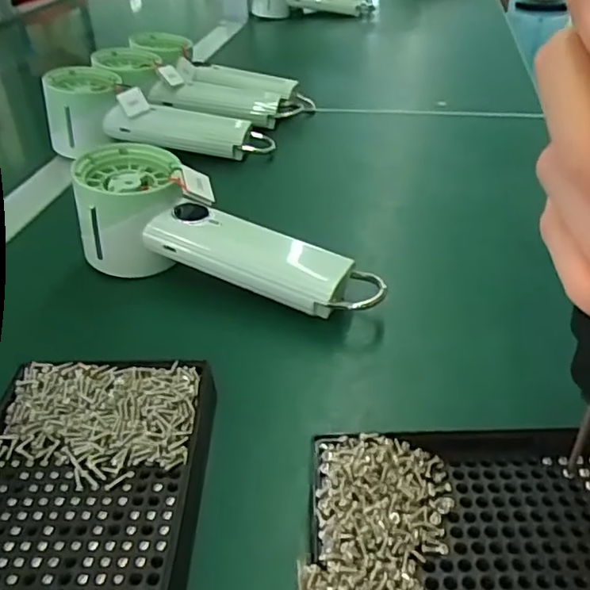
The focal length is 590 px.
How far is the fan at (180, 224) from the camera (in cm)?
35.1
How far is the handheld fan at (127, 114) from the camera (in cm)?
52.0
